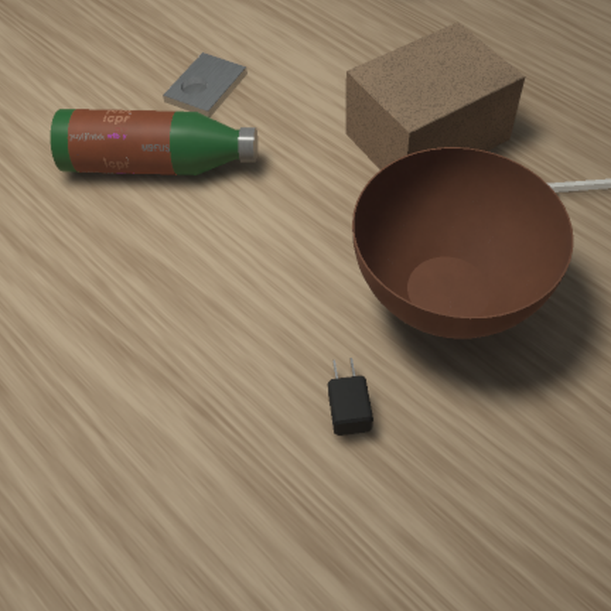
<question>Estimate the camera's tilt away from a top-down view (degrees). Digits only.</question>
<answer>33</answer>
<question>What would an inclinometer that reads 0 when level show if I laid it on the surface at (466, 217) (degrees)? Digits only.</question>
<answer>52</answer>
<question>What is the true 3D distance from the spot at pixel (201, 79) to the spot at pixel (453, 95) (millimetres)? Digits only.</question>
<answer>261</answer>
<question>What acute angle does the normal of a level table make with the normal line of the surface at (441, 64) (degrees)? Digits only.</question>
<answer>0</answer>
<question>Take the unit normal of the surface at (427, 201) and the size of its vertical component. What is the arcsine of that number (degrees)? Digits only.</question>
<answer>31</answer>
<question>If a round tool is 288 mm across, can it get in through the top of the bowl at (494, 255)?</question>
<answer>no</answer>
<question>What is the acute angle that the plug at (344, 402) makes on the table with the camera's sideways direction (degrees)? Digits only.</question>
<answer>83</answer>
